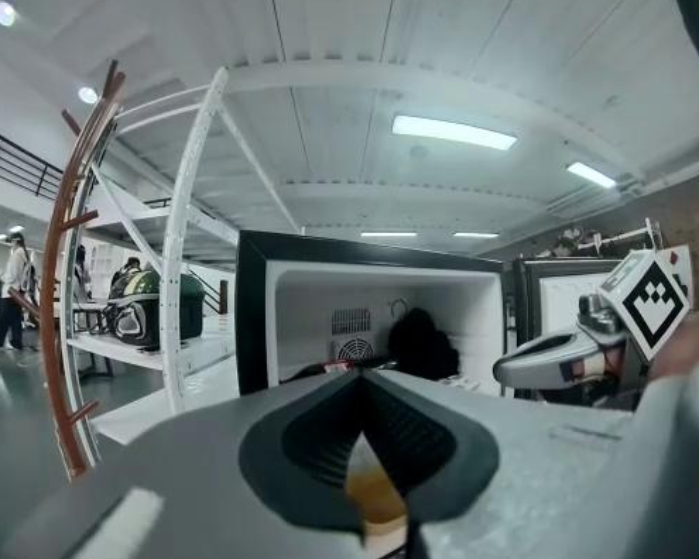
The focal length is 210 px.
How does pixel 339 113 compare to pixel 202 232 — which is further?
pixel 339 113

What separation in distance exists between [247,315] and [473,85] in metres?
2.218

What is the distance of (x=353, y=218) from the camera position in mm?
4223

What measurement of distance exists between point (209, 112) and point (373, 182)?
282.6cm

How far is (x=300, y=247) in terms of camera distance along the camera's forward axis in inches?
6.67

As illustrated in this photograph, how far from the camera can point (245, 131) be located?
1.692m

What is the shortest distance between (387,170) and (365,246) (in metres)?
2.955

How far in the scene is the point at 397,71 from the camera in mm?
1161

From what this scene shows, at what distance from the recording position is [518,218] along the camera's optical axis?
12.361 ft

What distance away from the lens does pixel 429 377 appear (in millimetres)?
367

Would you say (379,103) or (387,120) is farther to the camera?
(387,120)

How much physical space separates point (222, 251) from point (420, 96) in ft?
6.492

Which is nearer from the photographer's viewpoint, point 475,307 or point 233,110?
point 475,307

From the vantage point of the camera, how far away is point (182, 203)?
47.6 cm

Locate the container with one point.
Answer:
(374, 494)

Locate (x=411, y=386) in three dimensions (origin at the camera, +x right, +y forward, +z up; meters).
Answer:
(0.027, 0.087, -0.047)

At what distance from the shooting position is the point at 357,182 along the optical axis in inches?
119.85

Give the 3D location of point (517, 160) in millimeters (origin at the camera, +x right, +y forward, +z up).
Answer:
(2262, 2139, 1577)
